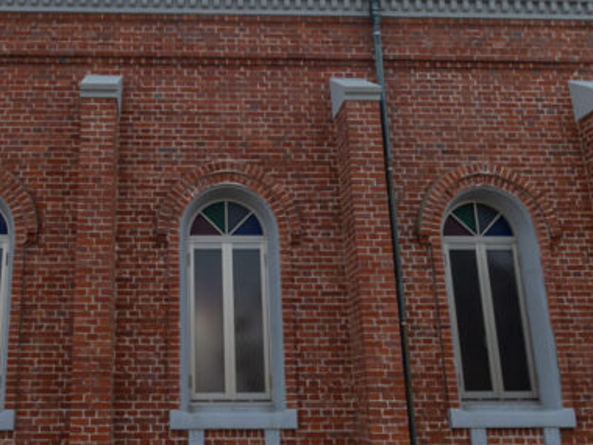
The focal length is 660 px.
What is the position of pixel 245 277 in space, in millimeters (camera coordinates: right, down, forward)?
(-686, 664, 8406)

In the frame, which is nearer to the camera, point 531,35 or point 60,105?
point 60,105

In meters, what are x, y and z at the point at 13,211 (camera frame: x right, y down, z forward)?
(-3.48, -0.13, 7.67)

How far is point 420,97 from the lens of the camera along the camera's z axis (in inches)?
361

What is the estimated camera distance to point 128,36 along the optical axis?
334 inches

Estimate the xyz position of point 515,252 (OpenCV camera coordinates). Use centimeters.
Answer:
(270, 33, 926)

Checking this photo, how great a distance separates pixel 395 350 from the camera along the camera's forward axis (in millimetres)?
7862

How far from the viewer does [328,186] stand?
865cm

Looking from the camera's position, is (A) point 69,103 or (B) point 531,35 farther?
(B) point 531,35

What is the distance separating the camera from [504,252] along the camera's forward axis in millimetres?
9245

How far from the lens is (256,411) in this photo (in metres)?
7.97

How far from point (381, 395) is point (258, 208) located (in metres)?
2.62

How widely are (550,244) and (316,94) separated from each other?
3.47 meters

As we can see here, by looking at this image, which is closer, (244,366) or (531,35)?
(244,366)

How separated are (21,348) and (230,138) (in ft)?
12.0

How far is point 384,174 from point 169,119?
2.76 m

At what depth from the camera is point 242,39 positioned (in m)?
8.80

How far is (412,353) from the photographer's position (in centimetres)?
845

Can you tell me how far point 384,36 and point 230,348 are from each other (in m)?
4.68

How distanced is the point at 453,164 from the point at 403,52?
65.3 inches

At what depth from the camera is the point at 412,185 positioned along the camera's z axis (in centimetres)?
886
